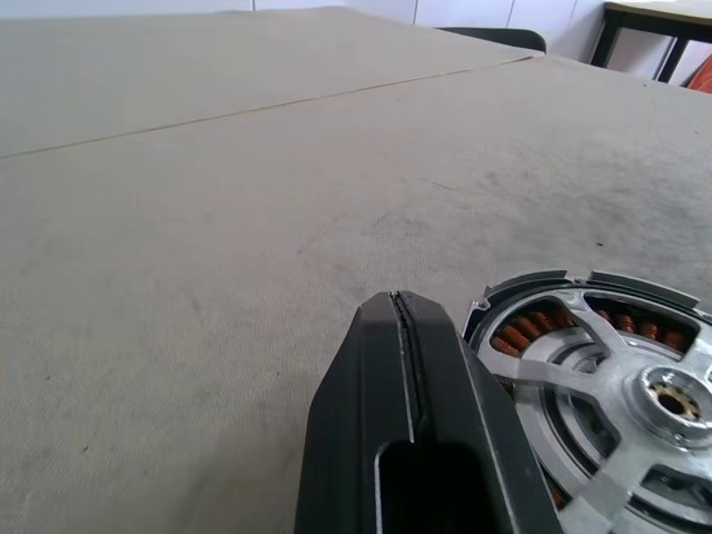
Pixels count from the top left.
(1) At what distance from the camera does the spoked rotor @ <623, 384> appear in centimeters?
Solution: 9.8
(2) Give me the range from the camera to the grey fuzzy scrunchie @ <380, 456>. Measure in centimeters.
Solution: no grey fuzzy scrunchie in view
